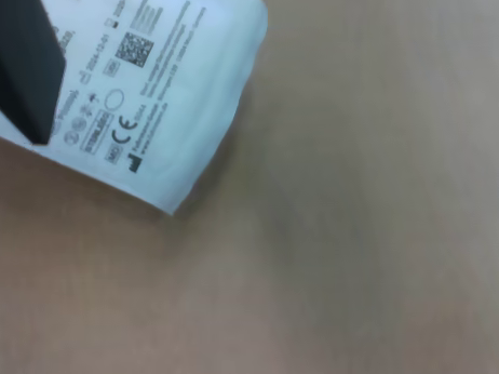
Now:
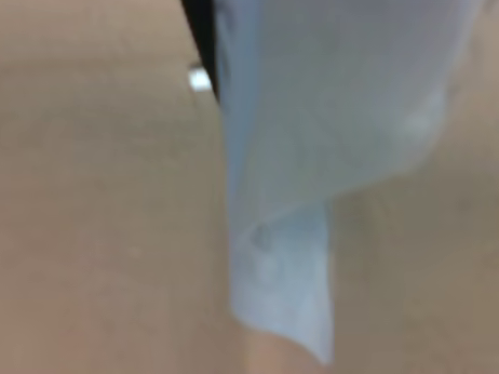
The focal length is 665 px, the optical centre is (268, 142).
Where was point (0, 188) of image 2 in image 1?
out of view
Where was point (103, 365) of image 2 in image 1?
out of view
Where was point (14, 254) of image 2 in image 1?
out of view
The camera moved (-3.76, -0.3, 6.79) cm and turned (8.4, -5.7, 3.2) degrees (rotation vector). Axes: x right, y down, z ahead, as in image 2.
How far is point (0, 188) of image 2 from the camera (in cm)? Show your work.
Match in image 1: out of view, so can't triangulate
Depth ≈ 14.2 cm
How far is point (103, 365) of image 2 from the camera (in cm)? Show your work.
Match in image 1: out of view, so can't triangulate
Depth ≈ 12.8 cm
